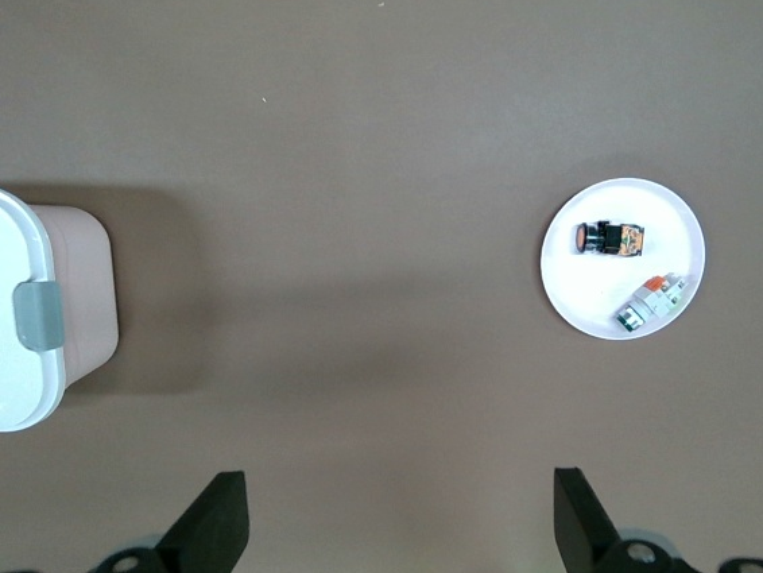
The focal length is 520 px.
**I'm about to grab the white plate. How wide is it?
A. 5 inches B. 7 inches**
B.

